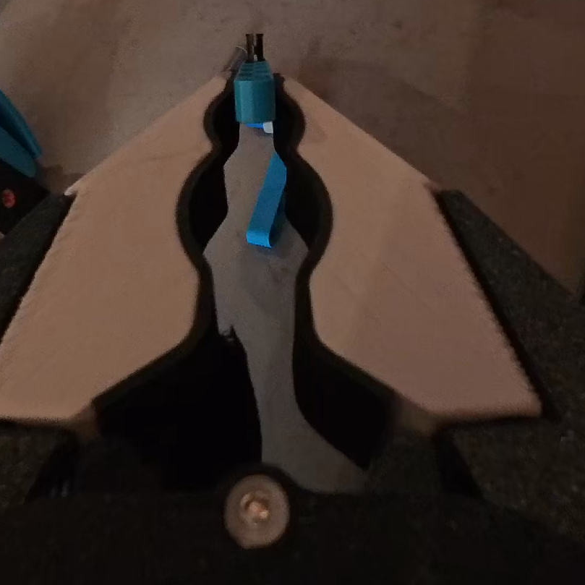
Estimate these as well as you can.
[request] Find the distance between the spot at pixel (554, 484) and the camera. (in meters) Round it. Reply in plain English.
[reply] The camera is separated from the spot at pixel (554, 484) by 0.07 metres.
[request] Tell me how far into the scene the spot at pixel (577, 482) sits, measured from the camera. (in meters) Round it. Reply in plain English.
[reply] From where the picture was taken, the spot at pixel (577, 482) is about 0.07 metres away.
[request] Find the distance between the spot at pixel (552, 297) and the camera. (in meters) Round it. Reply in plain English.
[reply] The photo places the spot at pixel (552, 297) at a depth of 0.08 metres.
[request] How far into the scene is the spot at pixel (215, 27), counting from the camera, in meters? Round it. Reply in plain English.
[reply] The estimated depth of the spot at pixel (215, 27) from the camera is 0.22 metres.
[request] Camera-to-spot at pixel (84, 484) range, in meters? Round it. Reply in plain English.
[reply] The distance from the camera to the spot at pixel (84, 484) is 0.06 metres.
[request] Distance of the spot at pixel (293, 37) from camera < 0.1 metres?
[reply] No.
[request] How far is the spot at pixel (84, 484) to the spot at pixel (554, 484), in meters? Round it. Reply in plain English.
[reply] distance from the spot at pixel (84, 484) to the spot at pixel (554, 484) is roughly 0.05 metres
